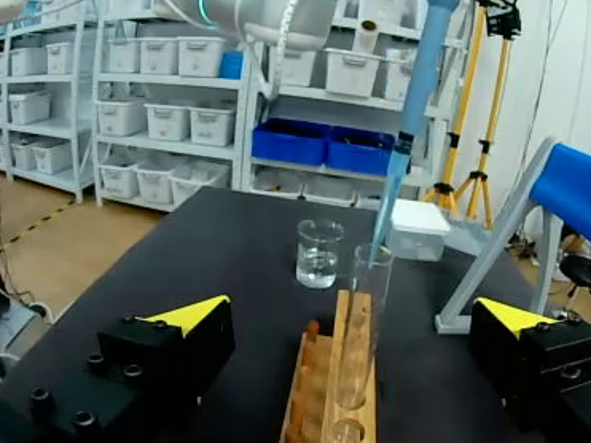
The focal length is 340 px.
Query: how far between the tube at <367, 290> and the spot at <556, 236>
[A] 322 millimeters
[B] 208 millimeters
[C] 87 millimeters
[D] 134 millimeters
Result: [A] 322 millimeters
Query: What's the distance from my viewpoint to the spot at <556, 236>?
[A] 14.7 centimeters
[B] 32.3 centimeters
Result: [B] 32.3 centimeters
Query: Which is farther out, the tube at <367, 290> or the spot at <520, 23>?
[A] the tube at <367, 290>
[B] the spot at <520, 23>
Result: [B] the spot at <520, 23>
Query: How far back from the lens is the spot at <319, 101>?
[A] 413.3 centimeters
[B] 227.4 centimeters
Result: [B] 227.4 centimeters
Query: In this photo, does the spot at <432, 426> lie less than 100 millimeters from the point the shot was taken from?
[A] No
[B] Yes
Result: [A] No
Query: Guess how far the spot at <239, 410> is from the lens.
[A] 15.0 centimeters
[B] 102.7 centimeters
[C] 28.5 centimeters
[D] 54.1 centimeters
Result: [C] 28.5 centimeters
